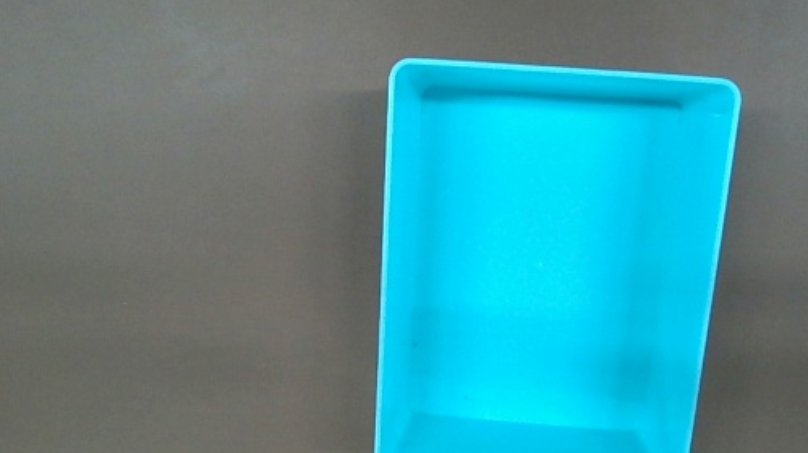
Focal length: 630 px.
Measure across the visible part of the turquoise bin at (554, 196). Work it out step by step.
Real span ≈ 24.1 cm
Edges: (383, 267), (711, 292)
Apparent span = √((711 - 383)² + (292 - 267)²) = 329 px
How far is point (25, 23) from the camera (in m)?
0.541
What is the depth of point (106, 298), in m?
0.583
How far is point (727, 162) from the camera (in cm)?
42.9
